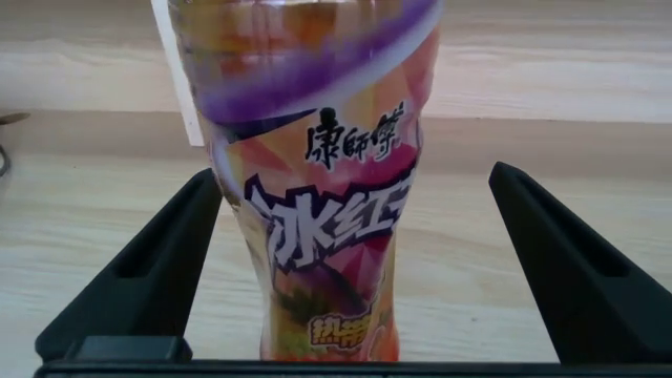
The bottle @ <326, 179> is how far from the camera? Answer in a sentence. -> Judging by eye, the bottle @ <326, 179> is 7.3 centimeters from the camera.
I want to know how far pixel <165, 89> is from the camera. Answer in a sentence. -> In this image, the depth of pixel <165, 89> is roughly 47.5 centimeters.
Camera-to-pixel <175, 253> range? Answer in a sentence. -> The scene depth at pixel <175, 253> is 8.7 centimeters.
